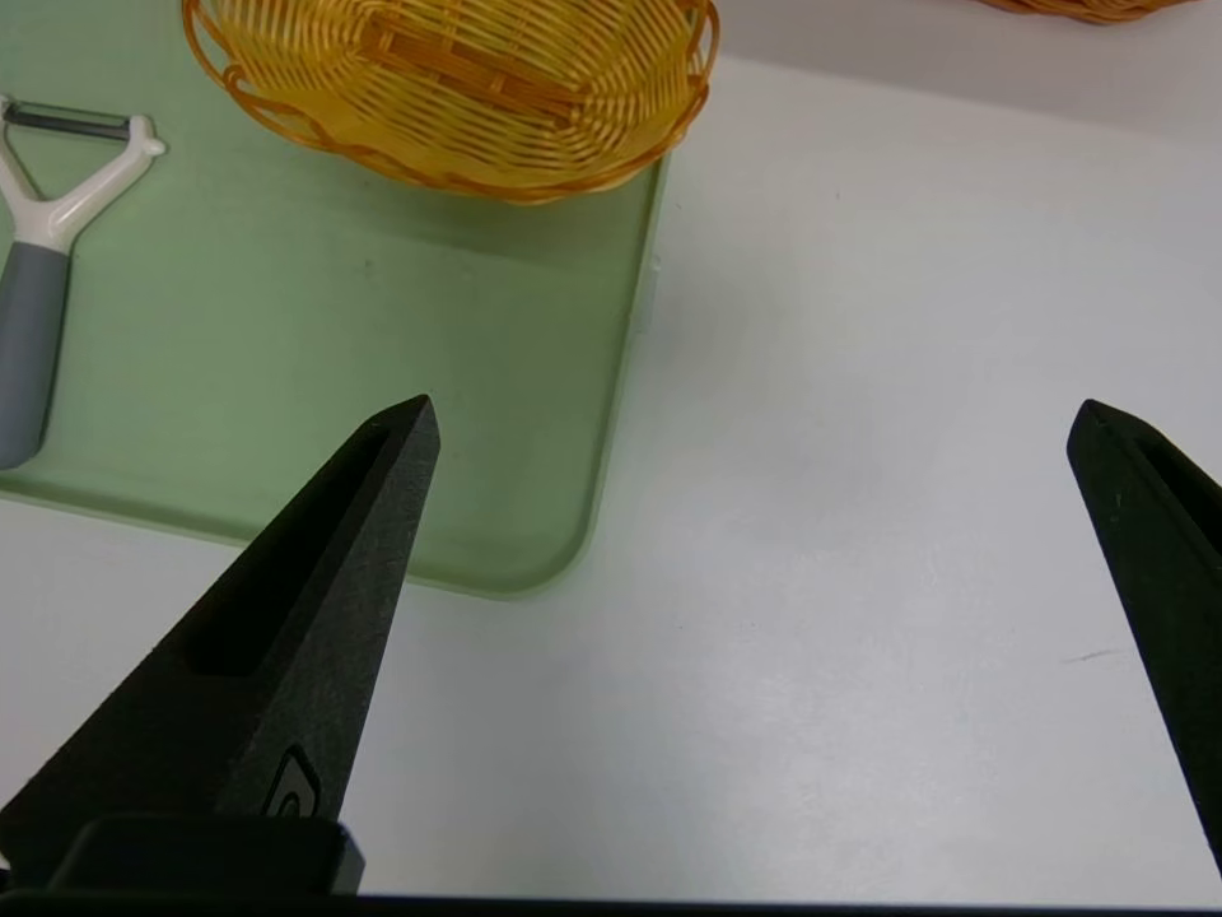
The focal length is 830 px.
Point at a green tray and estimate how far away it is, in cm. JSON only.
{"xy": [365, 383], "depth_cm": 32.4}
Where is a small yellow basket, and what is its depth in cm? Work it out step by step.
Location: (455, 91)
Edge pixels: (236, 102), (704, 102)
Span in pixels = 704 - 236 = 468 px
Actual span: about 15.9 cm
Distance = focal length * actual span / span in pixels = 830 * 15.9 / 468 = 28.2 cm
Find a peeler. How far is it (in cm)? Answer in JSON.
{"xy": [24, 307], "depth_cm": 30.8}
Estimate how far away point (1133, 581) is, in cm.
10.1
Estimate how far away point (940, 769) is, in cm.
31.6
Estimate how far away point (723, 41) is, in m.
0.330
